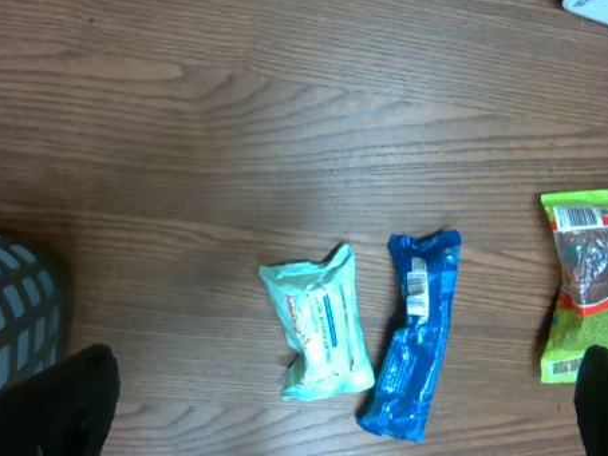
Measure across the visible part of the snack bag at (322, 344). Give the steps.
Real size ≈ 11.4 cm
Opposite edges: (306, 262), (332, 395)
Apparent size = √((332 - 306)² + (395 - 262)²) = 136 px
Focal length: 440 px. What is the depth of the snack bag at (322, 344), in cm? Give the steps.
Distance = focal length × real size / apparent size = 440 × 11.4 / 136 = 36.9 cm
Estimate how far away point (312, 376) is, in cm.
34.9
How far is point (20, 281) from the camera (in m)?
0.261
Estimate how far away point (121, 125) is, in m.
0.339
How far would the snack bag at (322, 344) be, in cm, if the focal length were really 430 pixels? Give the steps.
Distance = focal length × real size / apparent size = 430 × 11.4 / 136 = 36.0 cm
